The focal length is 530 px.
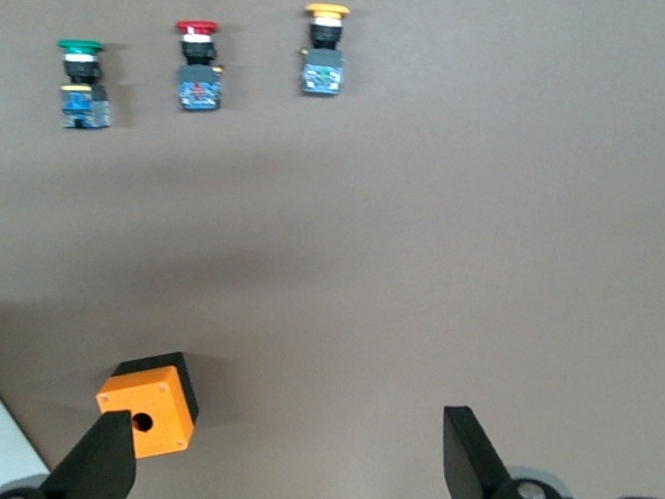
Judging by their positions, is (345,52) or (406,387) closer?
(345,52)

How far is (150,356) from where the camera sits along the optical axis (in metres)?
0.571

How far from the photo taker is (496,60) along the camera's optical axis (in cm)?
49.7

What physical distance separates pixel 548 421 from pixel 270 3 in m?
0.540

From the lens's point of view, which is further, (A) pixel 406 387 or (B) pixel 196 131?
(A) pixel 406 387

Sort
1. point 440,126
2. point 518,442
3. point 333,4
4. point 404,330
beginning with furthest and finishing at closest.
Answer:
point 518,442, point 404,330, point 440,126, point 333,4

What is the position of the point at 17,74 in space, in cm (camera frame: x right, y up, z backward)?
(-29.9, 16.6, -48.2)

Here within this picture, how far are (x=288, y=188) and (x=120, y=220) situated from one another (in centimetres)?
17.3

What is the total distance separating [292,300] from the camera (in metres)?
0.559

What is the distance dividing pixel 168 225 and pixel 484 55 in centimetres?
35.2

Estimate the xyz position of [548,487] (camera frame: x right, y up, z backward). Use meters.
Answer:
(0.044, -0.048, -0.109)

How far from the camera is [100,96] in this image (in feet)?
1.566

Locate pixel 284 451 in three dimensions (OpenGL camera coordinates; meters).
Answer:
(-0.056, -0.231, -0.612)

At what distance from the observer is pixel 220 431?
1.972 ft

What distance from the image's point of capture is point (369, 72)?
1.626 feet

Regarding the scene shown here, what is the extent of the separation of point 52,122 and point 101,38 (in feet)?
0.308

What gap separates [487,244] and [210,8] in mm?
356

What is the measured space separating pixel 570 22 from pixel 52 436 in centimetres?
69.5

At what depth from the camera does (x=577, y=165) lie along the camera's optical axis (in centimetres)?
52.9

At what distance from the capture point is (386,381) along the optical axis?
0.591 m

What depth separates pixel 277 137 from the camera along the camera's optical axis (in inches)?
20.07

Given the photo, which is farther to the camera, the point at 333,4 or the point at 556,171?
the point at 556,171

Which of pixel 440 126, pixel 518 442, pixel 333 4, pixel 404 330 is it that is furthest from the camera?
pixel 518 442
